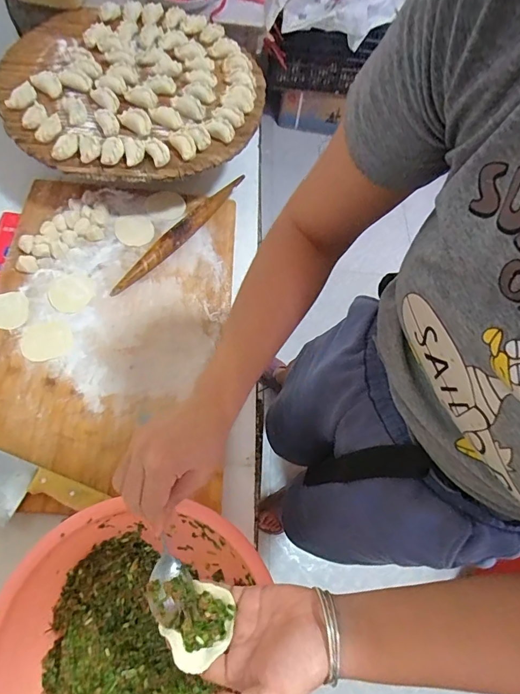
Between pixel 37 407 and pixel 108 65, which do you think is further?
pixel 108 65

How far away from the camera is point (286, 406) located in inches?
26.71

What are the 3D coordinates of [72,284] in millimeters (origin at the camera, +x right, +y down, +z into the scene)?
(-308, -96, 635)

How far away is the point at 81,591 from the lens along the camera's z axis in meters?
0.423

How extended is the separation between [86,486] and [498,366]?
1.517 feet

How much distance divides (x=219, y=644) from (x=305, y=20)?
2012 mm

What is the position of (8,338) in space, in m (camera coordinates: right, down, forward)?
(-0.379, -0.007, 0.574)

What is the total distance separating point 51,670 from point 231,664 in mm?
251

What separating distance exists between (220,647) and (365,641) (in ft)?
0.383

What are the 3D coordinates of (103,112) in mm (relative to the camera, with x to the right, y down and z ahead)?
(-258, -373, 655)

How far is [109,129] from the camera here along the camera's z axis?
0.652 metres

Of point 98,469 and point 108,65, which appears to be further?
point 108,65

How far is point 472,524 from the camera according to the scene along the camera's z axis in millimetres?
393

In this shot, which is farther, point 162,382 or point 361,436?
point 162,382

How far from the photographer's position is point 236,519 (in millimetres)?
534

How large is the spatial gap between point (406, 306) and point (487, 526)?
0.246 m

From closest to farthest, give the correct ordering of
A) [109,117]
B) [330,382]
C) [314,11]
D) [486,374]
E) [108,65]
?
[486,374]
[330,382]
[109,117]
[108,65]
[314,11]

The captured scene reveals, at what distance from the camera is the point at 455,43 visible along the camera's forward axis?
22.1 cm

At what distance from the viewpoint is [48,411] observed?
1.740 feet

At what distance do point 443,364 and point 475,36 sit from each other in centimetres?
18.0

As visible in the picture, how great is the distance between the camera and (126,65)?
712 millimetres

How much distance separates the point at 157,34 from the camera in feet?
2.594

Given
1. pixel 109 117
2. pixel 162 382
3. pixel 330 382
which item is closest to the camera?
pixel 330 382
